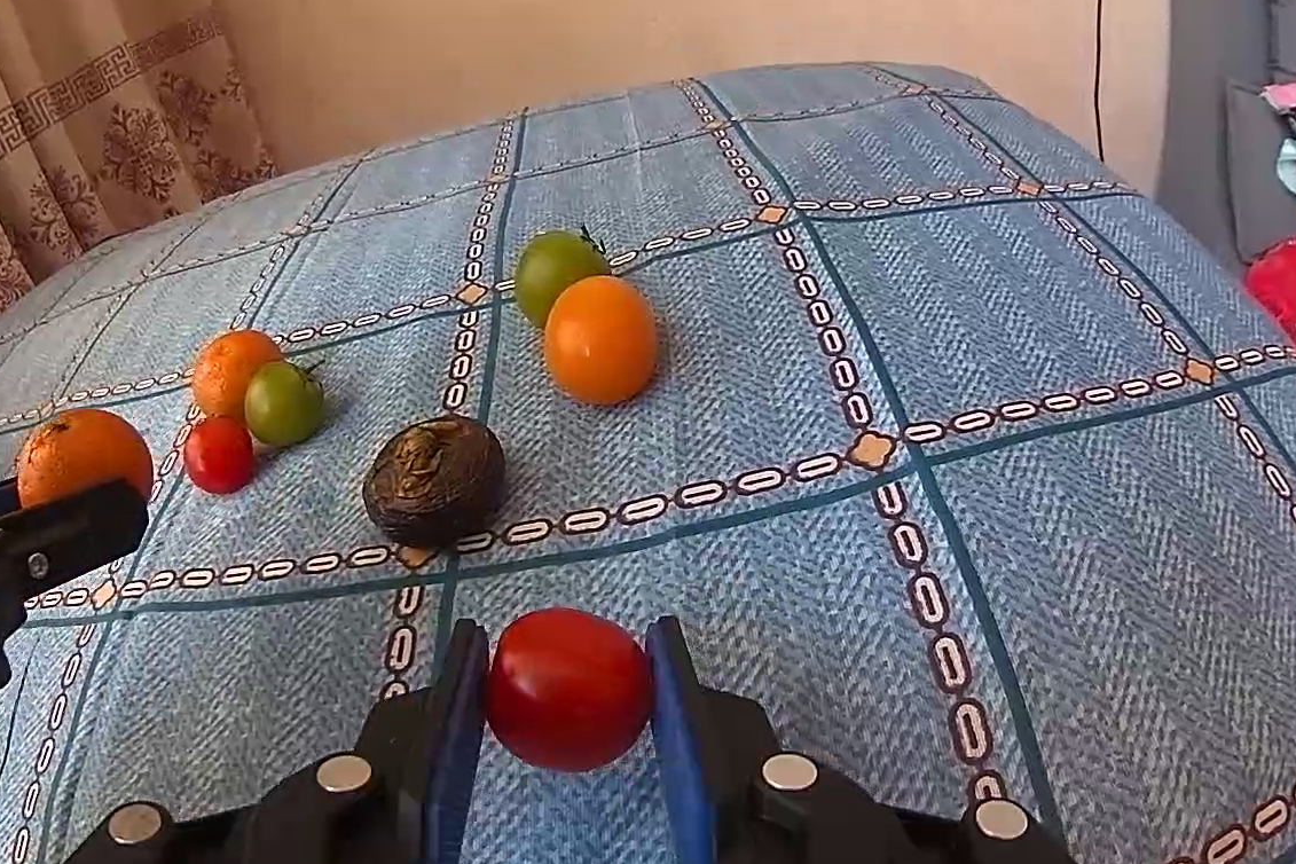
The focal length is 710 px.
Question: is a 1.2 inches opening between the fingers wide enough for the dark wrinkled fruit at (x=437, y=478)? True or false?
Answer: False.

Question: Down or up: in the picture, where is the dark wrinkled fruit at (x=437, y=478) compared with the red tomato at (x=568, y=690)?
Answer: Up.

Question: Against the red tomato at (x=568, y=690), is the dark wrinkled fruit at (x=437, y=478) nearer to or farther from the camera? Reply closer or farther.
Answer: Farther.

